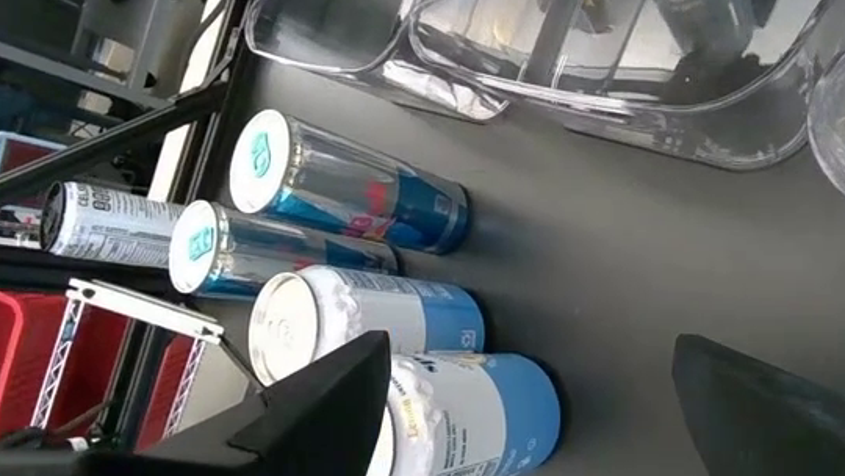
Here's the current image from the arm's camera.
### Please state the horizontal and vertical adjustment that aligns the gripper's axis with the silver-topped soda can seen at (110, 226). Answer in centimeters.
It's 28.0cm left and 4.8cm down.

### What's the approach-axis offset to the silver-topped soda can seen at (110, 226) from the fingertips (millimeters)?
250mm forward.

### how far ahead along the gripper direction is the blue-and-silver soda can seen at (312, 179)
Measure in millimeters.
148mm in the pointing direction.

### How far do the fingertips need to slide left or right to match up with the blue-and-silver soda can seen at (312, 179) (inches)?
Approximately 3.7in left.

